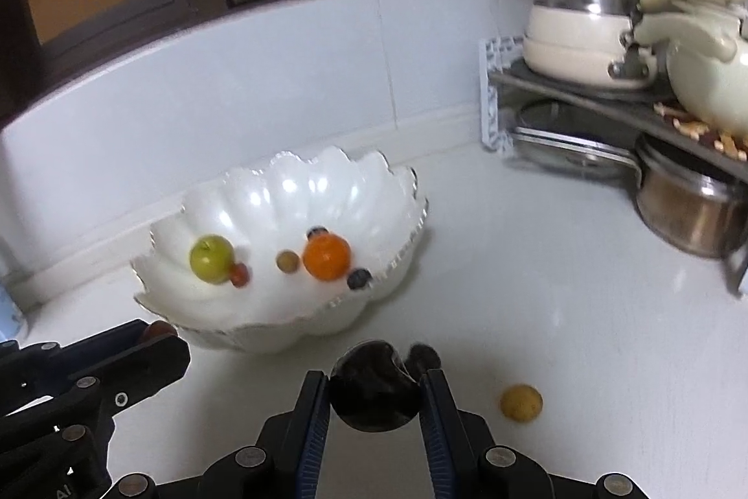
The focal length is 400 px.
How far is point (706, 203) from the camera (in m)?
0.283
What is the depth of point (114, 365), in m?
0.108
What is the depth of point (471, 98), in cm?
54.3
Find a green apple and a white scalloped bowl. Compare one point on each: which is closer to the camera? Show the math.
Green apple: pixel (211, 259), depth ≈ 36.3 cm
White scalloped bowl: pixel (265, 210), depth ≈ 45.4 cm
Compare the depths: 36.3 < 45.4
Answer: green apple
